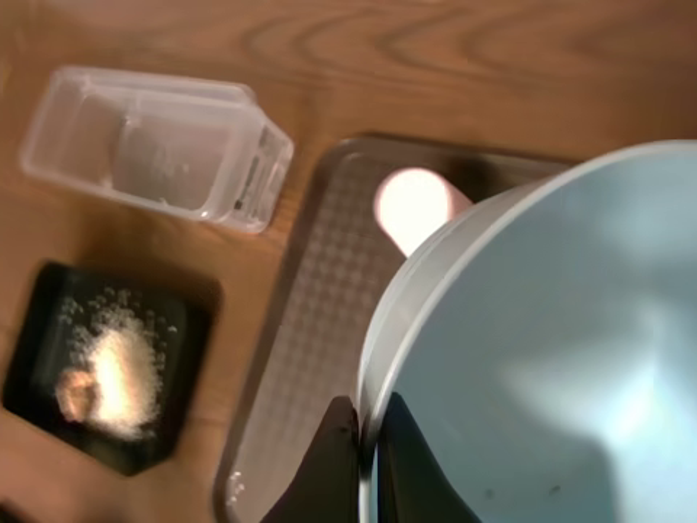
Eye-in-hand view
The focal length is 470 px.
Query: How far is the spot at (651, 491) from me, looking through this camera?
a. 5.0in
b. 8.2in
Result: a
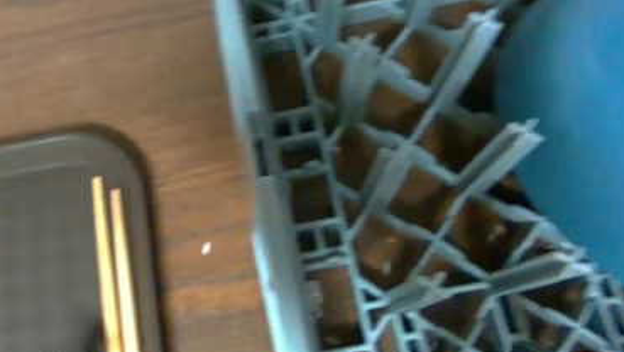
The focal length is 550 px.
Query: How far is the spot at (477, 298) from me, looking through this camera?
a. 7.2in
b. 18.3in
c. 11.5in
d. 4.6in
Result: c
